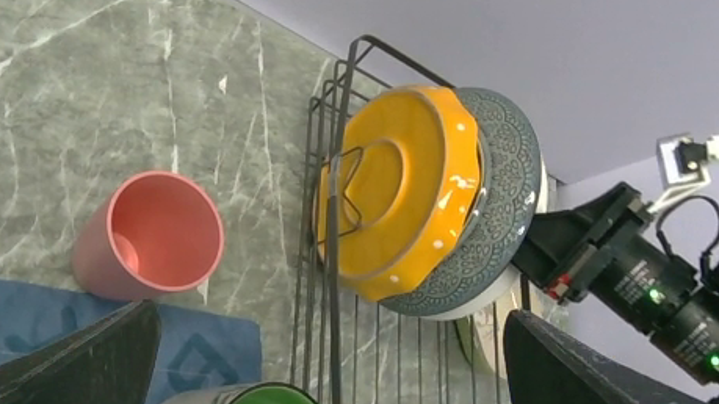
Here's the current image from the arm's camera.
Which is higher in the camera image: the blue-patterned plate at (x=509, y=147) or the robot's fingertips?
the blue-patterned plate at (x=509, y=147)
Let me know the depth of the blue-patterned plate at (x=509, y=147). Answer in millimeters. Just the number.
492
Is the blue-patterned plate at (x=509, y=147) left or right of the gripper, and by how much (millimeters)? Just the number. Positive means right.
+127
